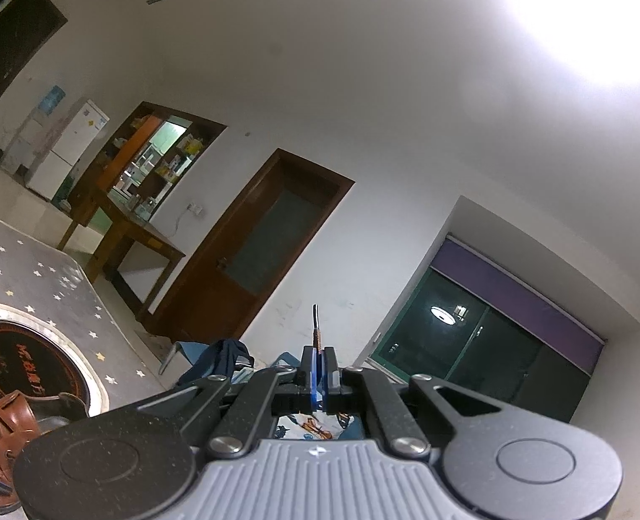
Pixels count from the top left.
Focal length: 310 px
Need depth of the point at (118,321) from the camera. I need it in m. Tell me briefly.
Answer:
About 2.1 m.
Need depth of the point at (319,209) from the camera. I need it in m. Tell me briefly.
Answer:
About 2.7 m.
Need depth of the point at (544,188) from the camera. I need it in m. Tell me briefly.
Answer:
About 1.8 m.
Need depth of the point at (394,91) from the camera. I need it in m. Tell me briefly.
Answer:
About 2.1 m.
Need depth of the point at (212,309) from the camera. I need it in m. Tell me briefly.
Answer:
About 2.5 m.
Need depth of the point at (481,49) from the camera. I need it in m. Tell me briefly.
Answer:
About 1.4 m.
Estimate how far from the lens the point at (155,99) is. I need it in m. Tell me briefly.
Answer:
3.7 m or so.
